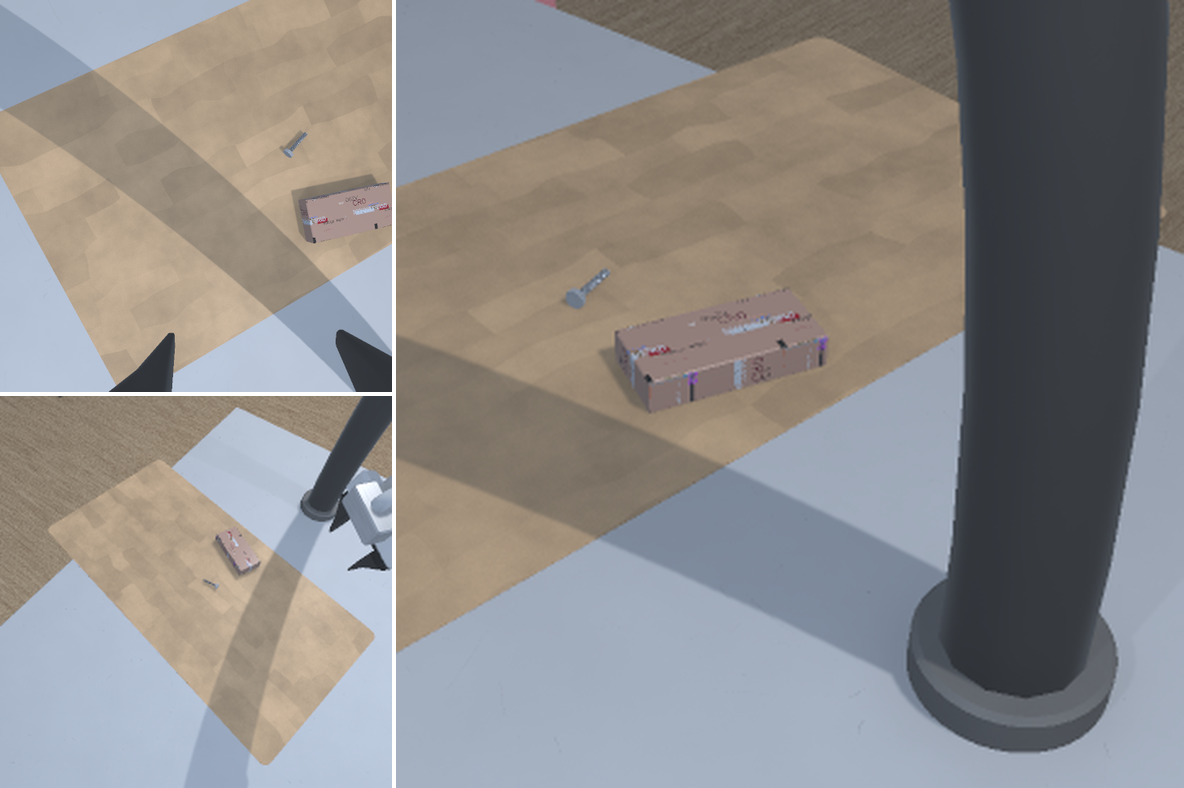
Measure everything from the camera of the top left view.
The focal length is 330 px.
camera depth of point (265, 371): 0.386 metres
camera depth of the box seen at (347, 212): 0.377 metres
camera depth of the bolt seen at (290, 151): 0.381 metres
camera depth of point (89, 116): 0.370 metres
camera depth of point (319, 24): 0.400 metres
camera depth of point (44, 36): 0.367 metres
